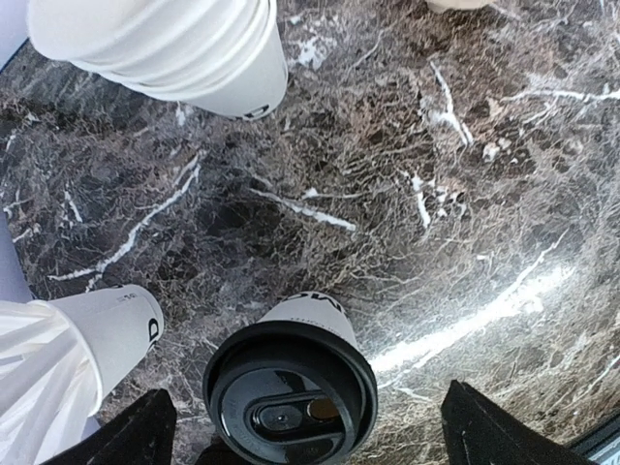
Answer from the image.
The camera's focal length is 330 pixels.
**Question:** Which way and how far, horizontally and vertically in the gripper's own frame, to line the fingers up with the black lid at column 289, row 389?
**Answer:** 0.8 centimeters left and 3.0 centimeters down.

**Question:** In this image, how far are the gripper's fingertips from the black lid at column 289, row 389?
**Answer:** 4.5 centimeters.

